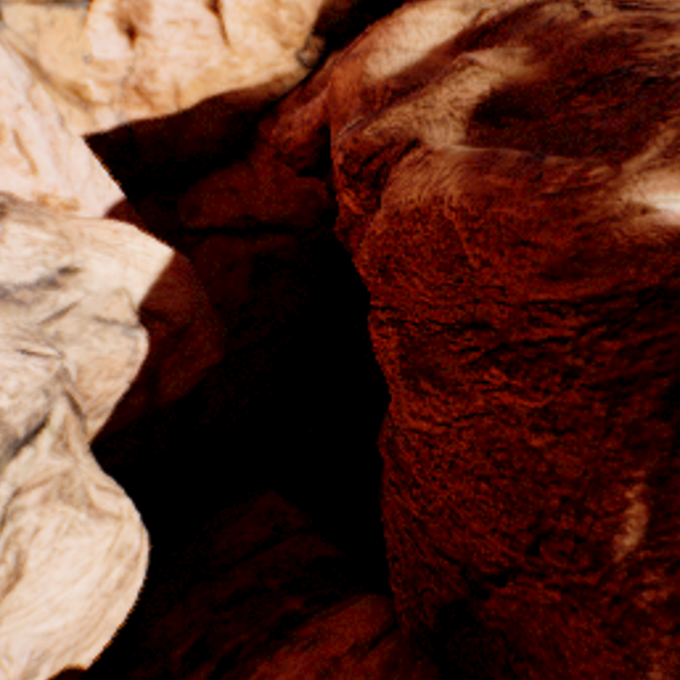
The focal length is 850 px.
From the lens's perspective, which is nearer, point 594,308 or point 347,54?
point 594,308

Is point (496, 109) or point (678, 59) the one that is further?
point (496, 109)

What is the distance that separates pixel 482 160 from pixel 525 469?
13.9 ft

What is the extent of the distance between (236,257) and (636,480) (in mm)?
21361

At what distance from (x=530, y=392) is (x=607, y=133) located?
3551mm

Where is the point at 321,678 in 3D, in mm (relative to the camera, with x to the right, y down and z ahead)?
(-252, 5951, 14994)

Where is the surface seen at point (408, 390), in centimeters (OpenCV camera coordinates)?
(103, 71, 1204)

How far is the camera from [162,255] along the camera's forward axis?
1471 centimetres

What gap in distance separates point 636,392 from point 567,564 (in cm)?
232

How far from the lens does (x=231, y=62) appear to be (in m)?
28.8

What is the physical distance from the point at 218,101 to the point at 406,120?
16406 millimetres

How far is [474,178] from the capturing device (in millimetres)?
11145

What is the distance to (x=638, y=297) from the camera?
934cm

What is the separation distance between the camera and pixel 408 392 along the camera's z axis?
1204 centimetres

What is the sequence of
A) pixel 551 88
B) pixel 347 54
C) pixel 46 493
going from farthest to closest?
1. pixel 347 54
2. pixel 551 88
3. pixel 46 493

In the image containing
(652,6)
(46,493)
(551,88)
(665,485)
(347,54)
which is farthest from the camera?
(347,54)

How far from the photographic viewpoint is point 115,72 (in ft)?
90.9

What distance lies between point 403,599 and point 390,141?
7726mm

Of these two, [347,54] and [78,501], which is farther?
[347,54]

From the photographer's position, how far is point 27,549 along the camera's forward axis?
11.4 meters

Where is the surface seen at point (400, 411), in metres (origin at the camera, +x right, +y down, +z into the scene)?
(0.95, 1.04, 12.37)

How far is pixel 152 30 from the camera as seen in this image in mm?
27655

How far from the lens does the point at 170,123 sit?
28.6 m
